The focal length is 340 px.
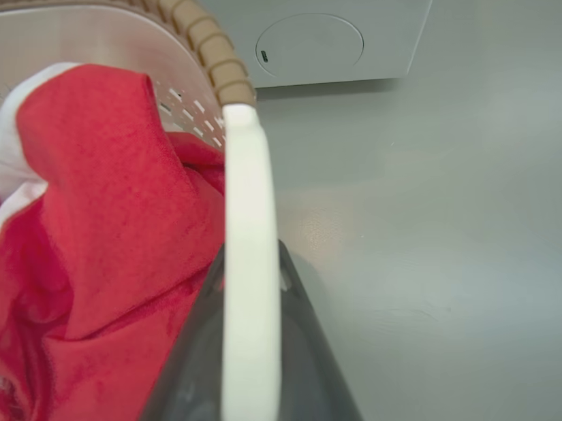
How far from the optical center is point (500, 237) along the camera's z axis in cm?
30.8

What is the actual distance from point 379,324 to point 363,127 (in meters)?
0.19

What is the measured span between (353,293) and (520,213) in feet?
0.54

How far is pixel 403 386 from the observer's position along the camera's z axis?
31.0 cm

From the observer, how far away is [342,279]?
1.025 ft

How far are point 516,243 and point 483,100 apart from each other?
136 mm

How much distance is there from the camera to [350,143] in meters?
0.31

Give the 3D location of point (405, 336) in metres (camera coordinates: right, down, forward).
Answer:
(0.123, 0.125, 0.327)

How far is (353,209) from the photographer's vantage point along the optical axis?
0.31 m

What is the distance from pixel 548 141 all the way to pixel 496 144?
0.06 metres

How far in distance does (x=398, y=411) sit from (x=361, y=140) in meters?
0.26

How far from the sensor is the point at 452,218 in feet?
1.01

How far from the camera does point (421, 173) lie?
0.31m

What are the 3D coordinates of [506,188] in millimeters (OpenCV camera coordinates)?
(200, -20, 306)

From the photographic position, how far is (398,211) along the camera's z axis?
309 mm

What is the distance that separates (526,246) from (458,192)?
0.08 metres

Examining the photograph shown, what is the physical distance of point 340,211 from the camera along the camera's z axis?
310mm

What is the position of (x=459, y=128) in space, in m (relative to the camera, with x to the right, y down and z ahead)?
(0.160, -0.074, 0.314)
